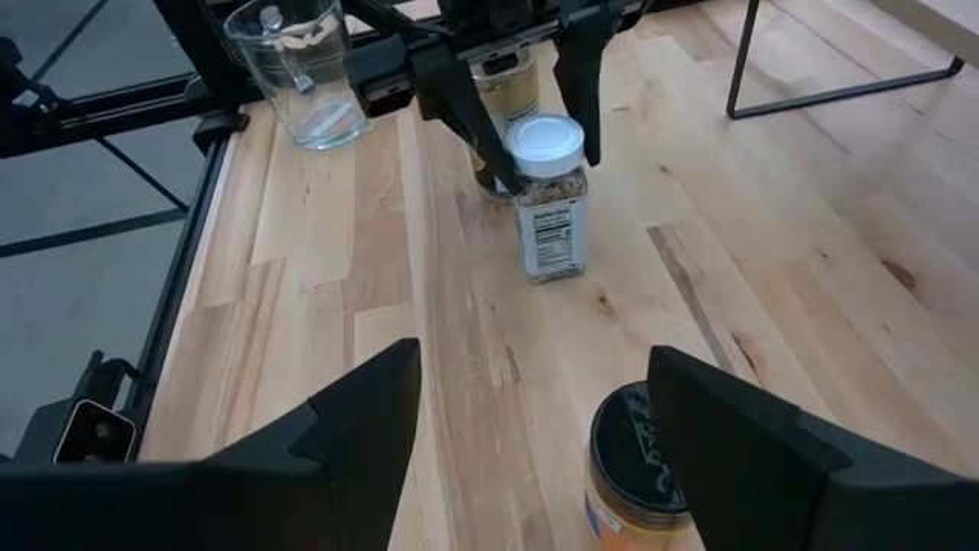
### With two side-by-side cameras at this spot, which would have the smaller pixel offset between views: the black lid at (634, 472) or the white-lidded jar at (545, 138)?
the white-lidded jar

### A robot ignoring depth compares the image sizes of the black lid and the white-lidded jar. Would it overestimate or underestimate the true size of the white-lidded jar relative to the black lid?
underestimate

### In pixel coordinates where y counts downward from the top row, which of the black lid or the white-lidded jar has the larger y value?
the black lid

